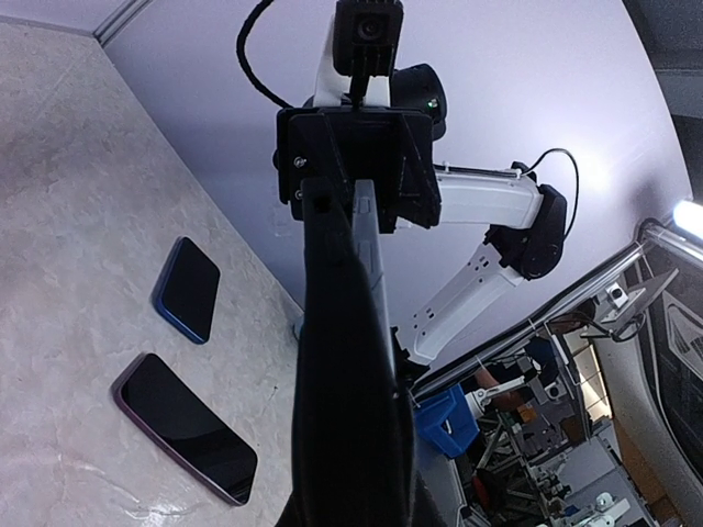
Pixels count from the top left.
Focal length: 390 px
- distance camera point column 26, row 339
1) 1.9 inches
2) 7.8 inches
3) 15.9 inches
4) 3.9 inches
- 2
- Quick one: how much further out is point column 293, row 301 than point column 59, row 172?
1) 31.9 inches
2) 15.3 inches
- 2
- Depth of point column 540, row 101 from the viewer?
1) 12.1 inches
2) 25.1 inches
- 2
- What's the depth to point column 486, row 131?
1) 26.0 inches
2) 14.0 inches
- 1
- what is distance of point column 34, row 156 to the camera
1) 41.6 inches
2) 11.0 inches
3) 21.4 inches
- 2
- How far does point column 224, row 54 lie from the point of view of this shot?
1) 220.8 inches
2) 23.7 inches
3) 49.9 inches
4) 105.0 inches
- 2
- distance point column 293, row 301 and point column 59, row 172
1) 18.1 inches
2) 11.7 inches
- 1
